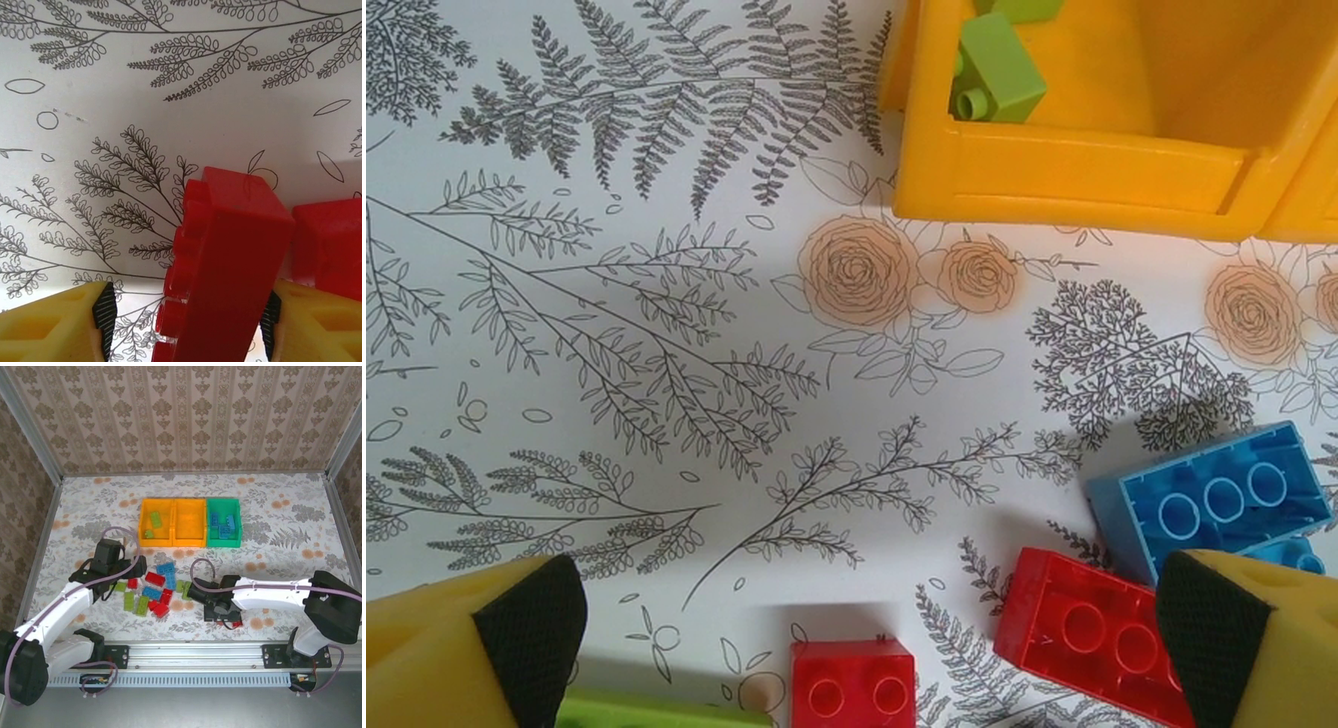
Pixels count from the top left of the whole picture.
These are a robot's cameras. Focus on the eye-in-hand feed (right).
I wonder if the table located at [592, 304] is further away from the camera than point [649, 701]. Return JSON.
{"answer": true}
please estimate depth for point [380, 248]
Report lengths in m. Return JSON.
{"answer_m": 0.175}
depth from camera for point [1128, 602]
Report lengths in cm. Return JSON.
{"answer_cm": 16.4}
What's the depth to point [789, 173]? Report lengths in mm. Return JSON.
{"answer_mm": 201}
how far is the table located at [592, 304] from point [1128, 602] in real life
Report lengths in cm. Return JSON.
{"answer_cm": 17.9}
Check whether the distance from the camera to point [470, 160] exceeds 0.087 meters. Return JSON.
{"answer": true}
